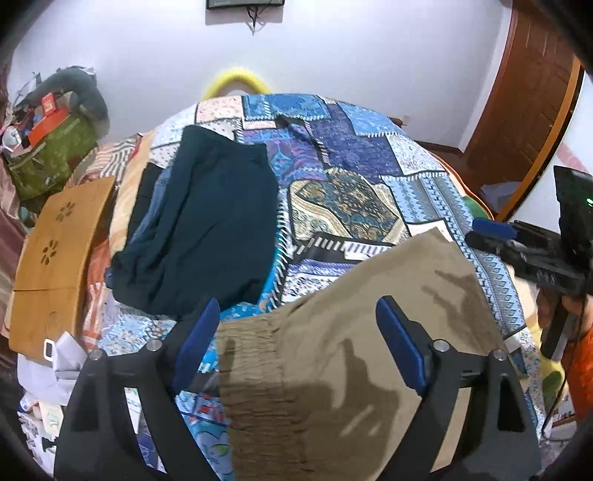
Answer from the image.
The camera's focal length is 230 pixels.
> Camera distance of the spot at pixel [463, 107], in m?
1.430 metres.
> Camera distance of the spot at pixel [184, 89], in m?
1.008 metres.
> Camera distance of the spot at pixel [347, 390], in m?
0.151 metres.
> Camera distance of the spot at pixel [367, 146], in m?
0.539 metres.
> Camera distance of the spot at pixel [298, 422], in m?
0.130 metres.
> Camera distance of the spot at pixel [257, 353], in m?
0.175 metres.
